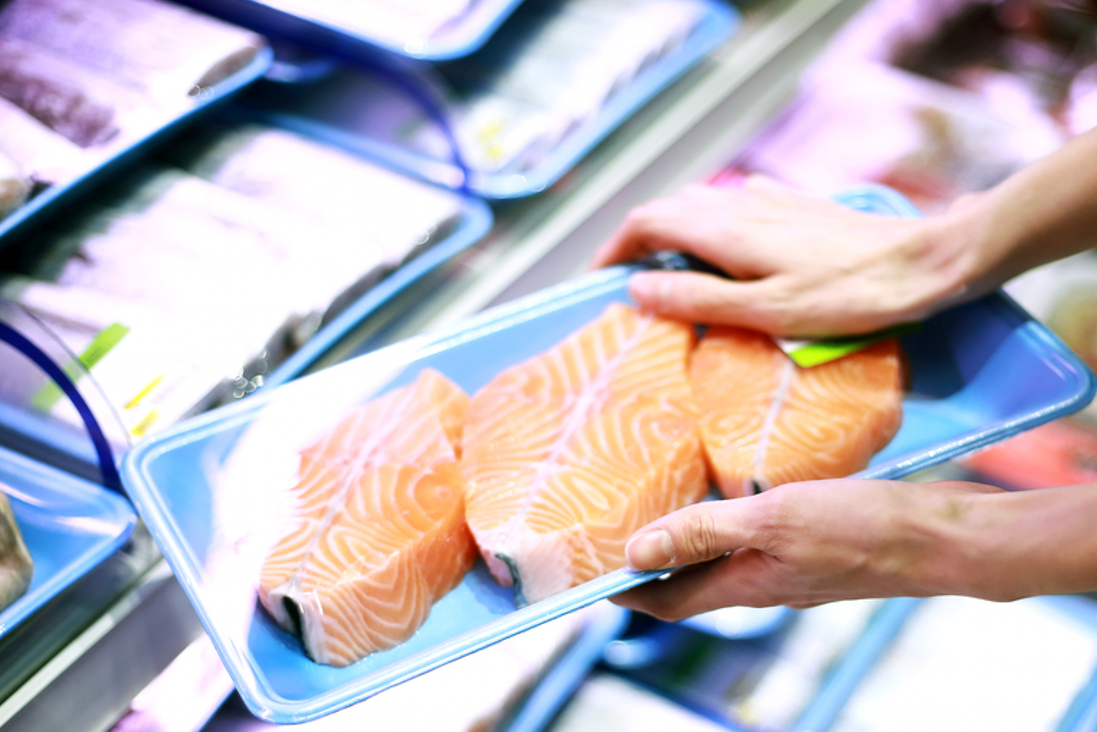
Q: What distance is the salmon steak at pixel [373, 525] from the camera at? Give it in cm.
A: 55.4
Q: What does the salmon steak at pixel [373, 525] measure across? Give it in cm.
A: 7.7
